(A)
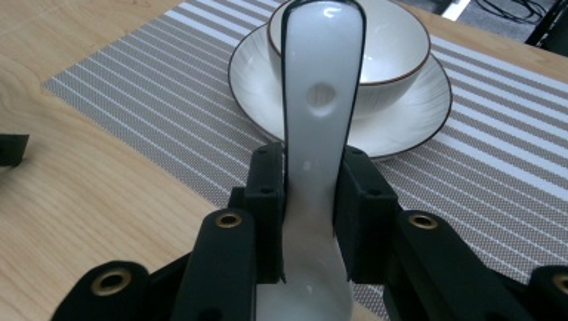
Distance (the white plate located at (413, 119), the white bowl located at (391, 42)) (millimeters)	64
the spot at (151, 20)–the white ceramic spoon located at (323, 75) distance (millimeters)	346
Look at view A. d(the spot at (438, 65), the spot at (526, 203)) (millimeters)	127
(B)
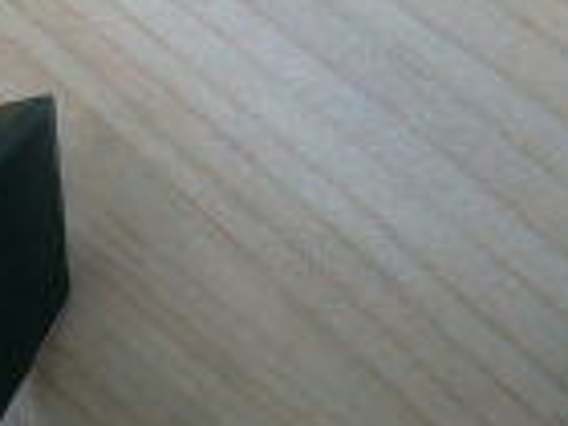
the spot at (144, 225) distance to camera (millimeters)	106
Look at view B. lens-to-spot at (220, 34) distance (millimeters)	115
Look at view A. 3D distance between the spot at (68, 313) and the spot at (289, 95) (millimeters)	63
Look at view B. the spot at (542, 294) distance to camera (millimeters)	101
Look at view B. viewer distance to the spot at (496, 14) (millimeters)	115
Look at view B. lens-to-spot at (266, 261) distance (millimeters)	104
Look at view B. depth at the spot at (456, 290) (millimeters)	102
